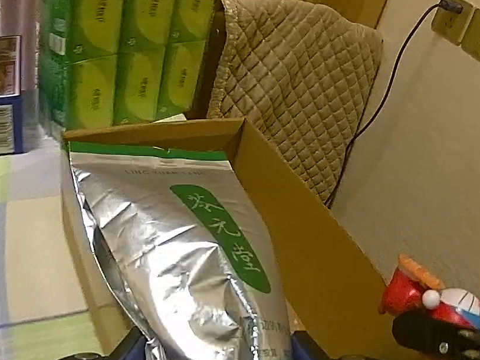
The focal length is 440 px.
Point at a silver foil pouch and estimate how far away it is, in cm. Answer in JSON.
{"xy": [187, 271], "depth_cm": 14.1}
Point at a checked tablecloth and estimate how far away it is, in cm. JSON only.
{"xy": [10, 236], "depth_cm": 45.6}
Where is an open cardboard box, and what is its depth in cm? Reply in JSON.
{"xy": [316, 236], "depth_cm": 41.7}
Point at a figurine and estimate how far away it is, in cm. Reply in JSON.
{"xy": [434, 301], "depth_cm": 21.7}
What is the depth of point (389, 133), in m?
0.913
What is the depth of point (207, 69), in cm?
74.0
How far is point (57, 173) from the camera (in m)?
0.545
